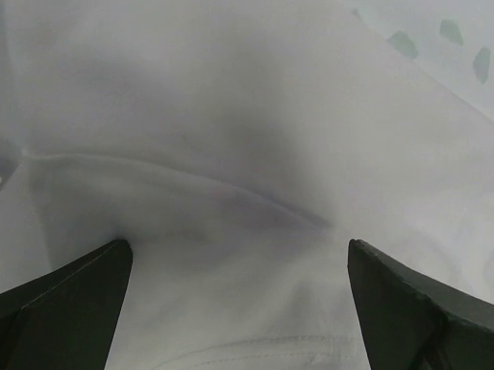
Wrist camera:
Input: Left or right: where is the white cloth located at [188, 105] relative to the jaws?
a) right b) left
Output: b)
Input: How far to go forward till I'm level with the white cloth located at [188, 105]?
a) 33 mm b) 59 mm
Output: a)
